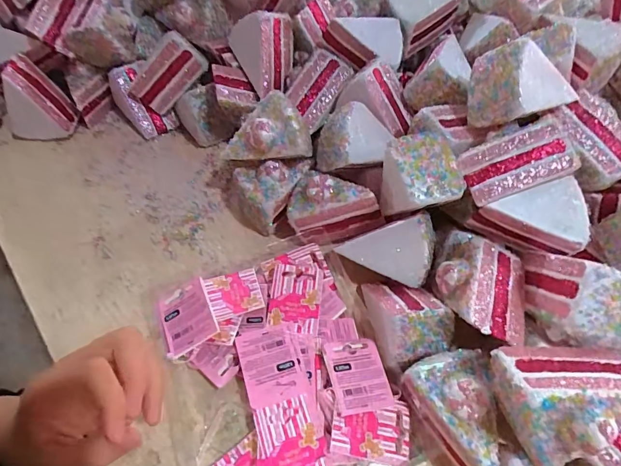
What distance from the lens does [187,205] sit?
42.8 centimetres

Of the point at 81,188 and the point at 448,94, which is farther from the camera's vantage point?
the point at 81,188

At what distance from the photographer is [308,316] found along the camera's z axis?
1.094 feet

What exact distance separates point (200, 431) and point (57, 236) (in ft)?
0.824

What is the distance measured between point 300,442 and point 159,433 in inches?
4.30

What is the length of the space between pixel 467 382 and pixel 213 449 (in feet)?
0.630

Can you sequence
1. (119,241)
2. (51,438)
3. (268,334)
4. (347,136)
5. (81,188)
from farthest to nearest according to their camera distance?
(81,188) > (119,241) > (347,136) > (268,334) > (51,438)

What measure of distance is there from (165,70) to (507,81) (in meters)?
0.370

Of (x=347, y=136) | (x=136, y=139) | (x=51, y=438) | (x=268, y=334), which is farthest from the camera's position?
(x=136, y=139)

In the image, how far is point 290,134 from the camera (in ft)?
1.185

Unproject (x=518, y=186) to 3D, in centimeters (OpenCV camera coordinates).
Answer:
(17.2, -3.8, 31.7)

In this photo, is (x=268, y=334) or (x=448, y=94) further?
(x=448, y=94)

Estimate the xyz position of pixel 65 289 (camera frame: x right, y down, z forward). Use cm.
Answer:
(-23.1, 5.3, 36.0)

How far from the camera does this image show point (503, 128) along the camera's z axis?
333 millimetres

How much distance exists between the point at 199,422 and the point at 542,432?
0.239 metres

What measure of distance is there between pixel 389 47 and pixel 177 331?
1.238ft

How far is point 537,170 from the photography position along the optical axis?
1.037 feet

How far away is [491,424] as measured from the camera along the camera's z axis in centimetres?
26.4

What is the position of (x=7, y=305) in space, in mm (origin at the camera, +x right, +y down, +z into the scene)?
(-872, 208, 1102)

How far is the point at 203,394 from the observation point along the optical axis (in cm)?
31.1

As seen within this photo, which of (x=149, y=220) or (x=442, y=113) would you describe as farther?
(x=149, y=220)

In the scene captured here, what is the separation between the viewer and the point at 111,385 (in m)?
0.225

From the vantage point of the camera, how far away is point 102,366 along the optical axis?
22.7cm
